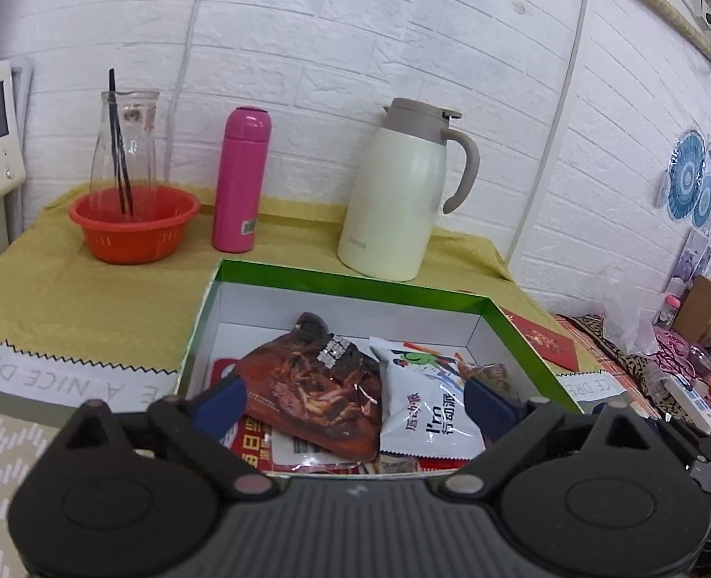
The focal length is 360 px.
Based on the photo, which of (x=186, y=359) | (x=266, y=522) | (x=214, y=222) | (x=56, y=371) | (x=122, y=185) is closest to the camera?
(x=266, y=522)

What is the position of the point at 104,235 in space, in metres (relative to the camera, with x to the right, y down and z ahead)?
(-0.290, -0.062, 0.340)

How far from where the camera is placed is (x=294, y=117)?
0.498 m

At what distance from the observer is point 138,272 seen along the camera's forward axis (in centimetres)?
37.2

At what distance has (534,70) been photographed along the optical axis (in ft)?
1.724

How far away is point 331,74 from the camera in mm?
476

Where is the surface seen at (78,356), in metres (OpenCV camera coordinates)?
(-0.236, 0.057, 0.235)

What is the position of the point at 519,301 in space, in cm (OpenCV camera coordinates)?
(28.6, 2.1, 58.4)

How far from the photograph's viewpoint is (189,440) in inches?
2.82

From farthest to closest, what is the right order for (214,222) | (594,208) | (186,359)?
(594,208) > (214,222) > (186,359)

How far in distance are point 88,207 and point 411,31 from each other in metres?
0.544

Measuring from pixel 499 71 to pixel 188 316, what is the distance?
620mm

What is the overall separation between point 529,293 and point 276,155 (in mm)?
638

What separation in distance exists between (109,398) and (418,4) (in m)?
0.646

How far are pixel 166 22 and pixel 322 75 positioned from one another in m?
0.264

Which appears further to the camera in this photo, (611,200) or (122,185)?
(611,200)

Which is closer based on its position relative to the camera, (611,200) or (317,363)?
(317,363)

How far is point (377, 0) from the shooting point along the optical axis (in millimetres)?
423

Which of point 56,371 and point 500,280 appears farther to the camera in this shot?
point 500,280

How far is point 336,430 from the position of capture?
0.704ft

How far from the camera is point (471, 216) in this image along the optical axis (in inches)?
25.73

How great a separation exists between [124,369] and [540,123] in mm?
752

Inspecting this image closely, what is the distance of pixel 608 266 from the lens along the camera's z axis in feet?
2.692
